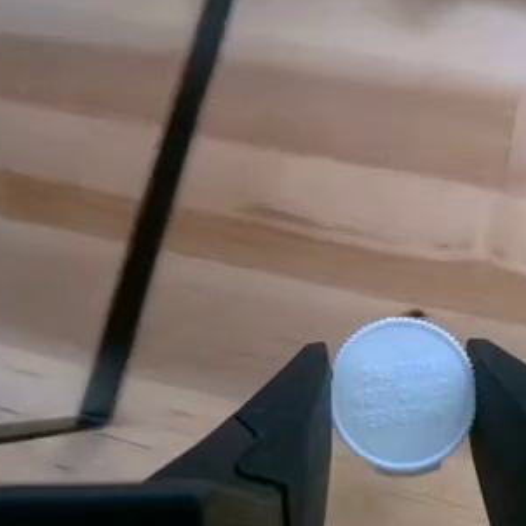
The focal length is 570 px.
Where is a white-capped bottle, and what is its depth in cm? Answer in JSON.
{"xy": [404, 396], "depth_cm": 9.8}
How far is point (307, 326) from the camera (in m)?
0.191
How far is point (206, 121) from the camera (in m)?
0.210
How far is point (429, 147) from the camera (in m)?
0.202
